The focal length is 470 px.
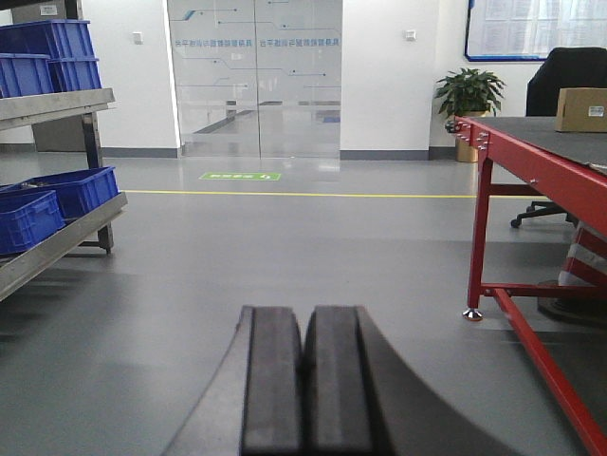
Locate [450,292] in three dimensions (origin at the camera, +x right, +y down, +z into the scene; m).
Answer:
(0.669, 0.361, 2.150)

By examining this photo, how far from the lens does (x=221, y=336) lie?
1823 mm

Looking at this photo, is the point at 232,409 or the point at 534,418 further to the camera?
the point at 534,418

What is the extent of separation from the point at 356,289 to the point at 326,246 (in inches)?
21.47

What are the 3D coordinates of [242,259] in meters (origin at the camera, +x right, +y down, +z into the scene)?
(-0.330, 0.253, 2.542)

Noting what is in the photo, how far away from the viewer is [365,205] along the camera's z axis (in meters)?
3.46

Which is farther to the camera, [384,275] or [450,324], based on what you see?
[384,275]

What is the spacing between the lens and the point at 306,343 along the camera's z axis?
0.10 meters

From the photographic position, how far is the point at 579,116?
5.506 ft

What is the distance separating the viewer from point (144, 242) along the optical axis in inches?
110.78

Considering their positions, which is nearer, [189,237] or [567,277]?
[567,277]

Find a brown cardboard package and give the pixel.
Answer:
(580, 108)

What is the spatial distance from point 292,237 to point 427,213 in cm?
102.8

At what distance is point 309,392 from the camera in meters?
0.09

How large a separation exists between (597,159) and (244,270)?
1662mm

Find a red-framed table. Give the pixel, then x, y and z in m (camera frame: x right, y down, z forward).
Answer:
(531, 151), at (0.662, -0.179, 1.371)

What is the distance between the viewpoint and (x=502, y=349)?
1.72 m

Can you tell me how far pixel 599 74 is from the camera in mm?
2926

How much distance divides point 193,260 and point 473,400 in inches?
62.44
